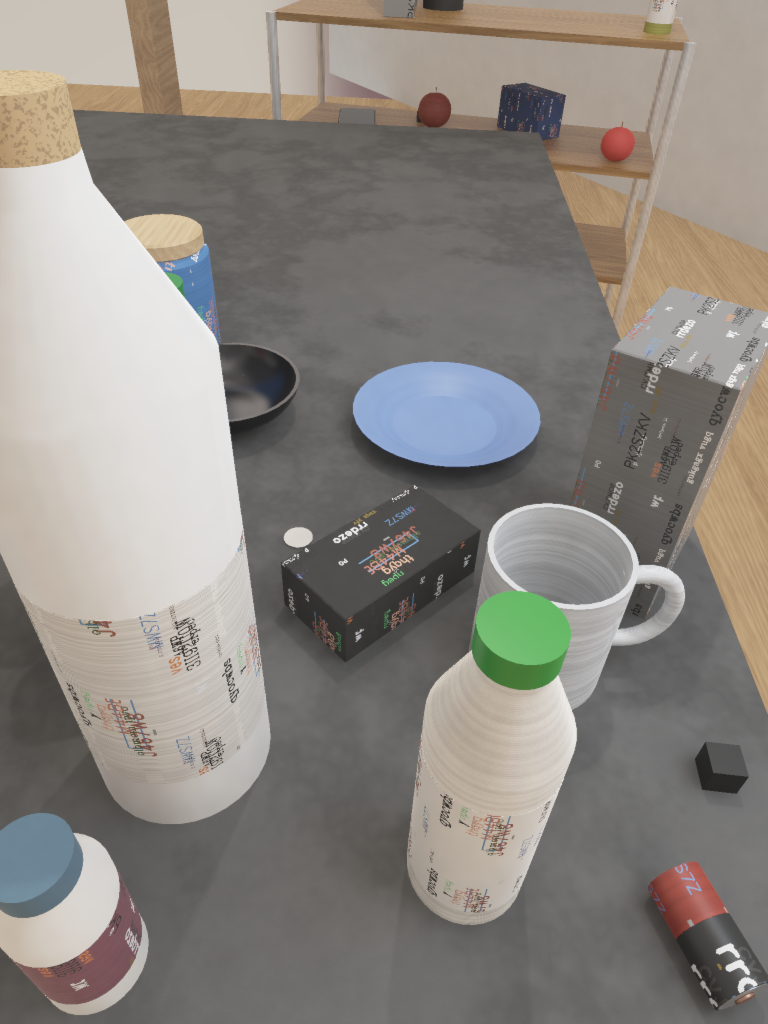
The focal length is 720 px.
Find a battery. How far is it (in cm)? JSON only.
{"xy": [708, 936], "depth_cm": 30.1}
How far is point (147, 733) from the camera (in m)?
0.299
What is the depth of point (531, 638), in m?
0.224
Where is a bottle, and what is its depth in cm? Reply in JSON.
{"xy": [491, 760], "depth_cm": 24.0}
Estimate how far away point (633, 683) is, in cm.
42.5
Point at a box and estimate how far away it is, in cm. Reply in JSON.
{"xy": [379, 570], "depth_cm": 43.2}
